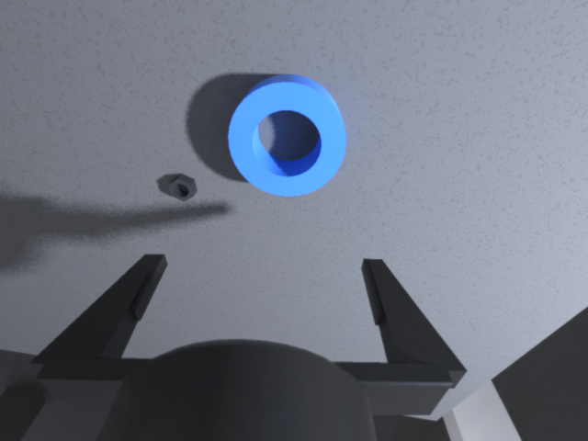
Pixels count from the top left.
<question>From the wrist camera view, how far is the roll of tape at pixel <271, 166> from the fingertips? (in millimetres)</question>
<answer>Roughly 51 millimetres.</answer>
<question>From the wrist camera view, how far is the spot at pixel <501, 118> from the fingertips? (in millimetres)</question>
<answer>Roughly 134 millimetres.</answer>
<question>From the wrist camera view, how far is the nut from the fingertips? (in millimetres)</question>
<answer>Roughly 79 millimetres.</answer>
